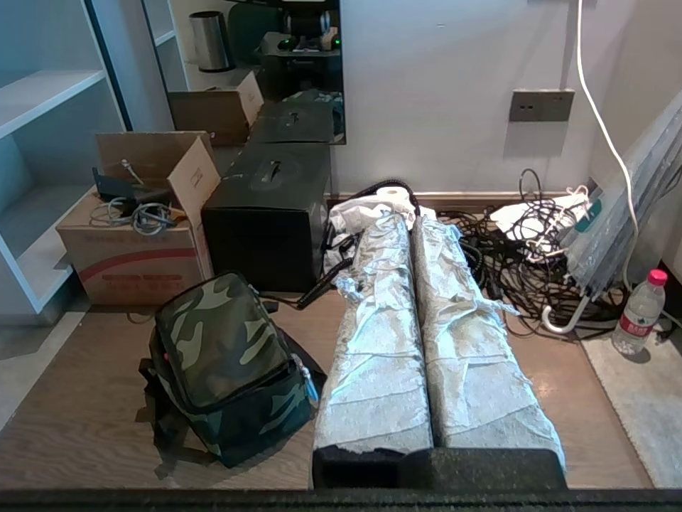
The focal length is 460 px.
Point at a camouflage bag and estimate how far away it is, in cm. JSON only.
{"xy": [233, 381], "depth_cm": 75.0}
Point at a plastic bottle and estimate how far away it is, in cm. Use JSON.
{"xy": [646, 299], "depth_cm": 92.2}
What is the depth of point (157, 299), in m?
1.124
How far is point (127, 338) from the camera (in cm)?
105.0
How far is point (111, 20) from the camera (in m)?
1.140
